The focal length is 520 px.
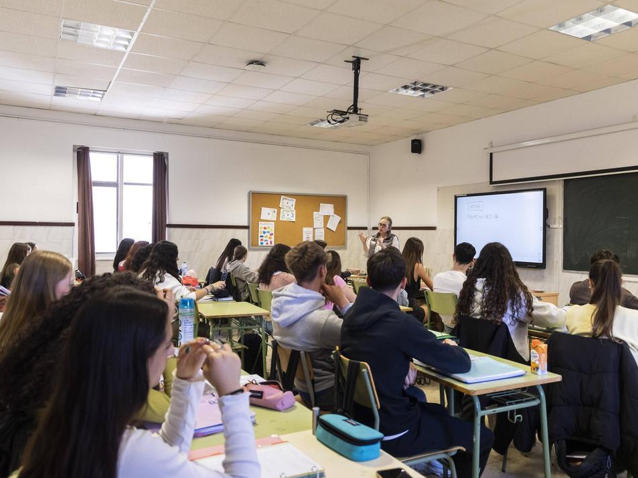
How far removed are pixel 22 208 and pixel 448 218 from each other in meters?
6.07

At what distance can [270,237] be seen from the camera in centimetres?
883

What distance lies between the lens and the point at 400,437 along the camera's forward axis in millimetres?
2127

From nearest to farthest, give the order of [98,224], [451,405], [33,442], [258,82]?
[33,442] < [451,405] < [258,82] < [98,224]

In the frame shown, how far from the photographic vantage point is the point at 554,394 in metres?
2.53

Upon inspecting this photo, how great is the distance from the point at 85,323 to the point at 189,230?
24.3 ft

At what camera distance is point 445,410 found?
2.43 meters

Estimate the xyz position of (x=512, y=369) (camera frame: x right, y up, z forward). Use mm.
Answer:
(873, -588, 2344)

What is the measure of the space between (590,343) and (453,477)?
3.11ft

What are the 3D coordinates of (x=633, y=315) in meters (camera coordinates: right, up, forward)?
(1.60, -0.39, 2.63)

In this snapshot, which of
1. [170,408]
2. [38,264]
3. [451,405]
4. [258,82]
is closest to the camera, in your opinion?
[170,408]

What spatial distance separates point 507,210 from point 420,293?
2162 mm

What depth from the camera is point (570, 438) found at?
98.2 inches

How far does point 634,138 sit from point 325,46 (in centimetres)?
341

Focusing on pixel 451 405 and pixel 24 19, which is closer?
pixel 451 405

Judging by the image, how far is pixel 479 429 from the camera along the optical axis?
87.7 inches

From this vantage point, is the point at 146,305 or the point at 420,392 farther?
the point at 420,392

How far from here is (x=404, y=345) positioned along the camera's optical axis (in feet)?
6.88

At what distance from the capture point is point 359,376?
80.7 inches

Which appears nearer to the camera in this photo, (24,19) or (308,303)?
(308,303)

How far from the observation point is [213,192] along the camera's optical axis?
836 centimetres

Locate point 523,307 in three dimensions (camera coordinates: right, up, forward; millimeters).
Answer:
(1218, -410, 3085)

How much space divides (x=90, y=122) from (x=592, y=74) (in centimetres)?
651
